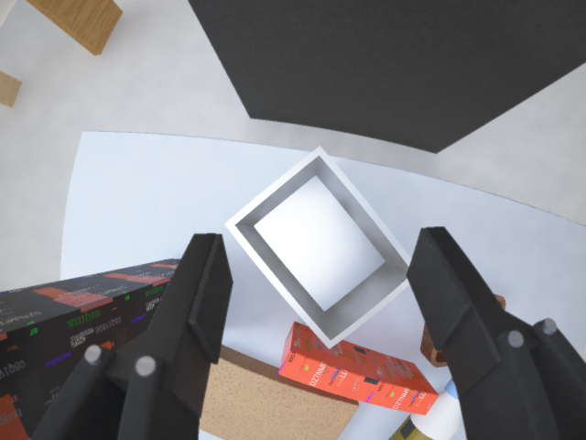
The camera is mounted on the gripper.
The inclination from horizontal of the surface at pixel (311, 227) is 0°.
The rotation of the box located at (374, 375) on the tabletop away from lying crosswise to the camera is 23°.
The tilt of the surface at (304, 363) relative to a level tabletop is 1°.
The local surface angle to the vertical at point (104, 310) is 0°.
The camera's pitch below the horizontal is 87°.
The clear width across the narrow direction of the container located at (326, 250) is 2.9 inches.
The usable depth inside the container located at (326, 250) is 2.7 inches.
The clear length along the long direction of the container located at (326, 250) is 4.1 inches.
